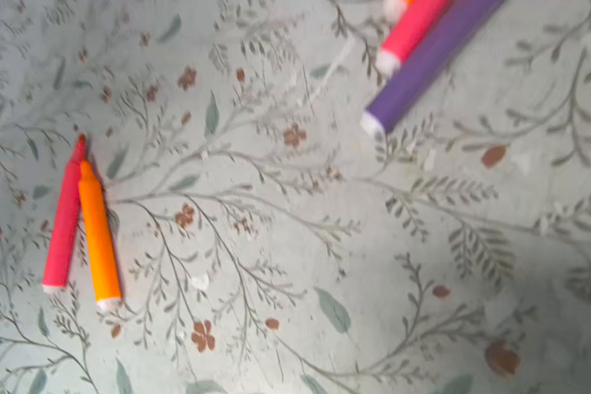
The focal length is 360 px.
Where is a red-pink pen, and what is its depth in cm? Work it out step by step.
Position in the image: (66, 219)
Edge pixels: (52, 293), (82, 135)
Apparent size = √((82 - 52)² + (293 - 135)²) = 161 px
Actual size ≈ 12.1 cm
Depth = focal length · actual size / apparent size = 360 · 12.1 / 161 = 27.1 cm
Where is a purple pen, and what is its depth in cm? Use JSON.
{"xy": [432, 57], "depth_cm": 16.4}
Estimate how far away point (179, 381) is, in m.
0.220
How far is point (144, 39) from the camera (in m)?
0.293
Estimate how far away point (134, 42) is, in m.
0.299
